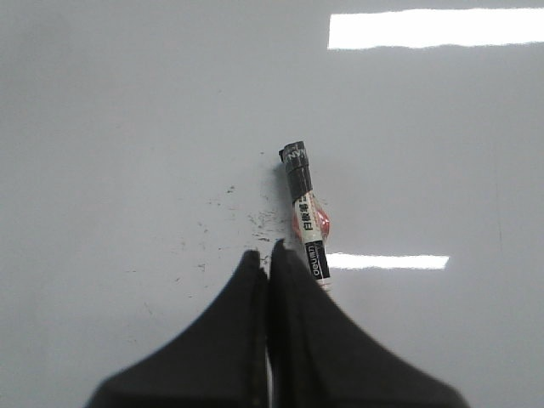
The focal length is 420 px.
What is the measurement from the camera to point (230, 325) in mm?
79

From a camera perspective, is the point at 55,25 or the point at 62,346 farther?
the point at 55,25

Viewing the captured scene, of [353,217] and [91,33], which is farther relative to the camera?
[91,33]

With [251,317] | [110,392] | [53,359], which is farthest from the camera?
[53,359]

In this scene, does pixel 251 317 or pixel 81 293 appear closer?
pixel 251 317

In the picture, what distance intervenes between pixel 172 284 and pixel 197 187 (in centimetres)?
8.0

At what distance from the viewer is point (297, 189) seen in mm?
321

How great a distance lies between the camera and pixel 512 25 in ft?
1.258

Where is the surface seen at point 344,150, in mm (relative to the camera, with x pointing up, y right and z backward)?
(29, 62, -357)

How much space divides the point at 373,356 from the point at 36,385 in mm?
336

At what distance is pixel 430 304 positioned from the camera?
0.327 metres

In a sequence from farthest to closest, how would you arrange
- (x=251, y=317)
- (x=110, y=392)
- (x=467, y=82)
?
(x=467, y=82) > (x=251, y=317) > (x=110, y=392)

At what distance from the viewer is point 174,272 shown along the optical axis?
0.333 m

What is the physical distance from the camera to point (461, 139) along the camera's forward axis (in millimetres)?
359

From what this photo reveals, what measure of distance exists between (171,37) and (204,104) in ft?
0.238

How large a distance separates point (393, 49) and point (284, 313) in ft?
1.114

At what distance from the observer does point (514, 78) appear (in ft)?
1.220

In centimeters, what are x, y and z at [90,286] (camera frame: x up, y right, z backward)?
(-8.0, -14.4, -33.1)

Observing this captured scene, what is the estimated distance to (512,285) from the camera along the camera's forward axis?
33.0 centimetres

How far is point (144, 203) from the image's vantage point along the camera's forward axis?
0.346 metres

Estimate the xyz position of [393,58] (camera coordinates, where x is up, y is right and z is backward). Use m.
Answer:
(0.114, 0.109, -0.377)

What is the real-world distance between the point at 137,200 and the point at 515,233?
1.017 feet

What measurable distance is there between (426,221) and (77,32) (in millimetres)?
349
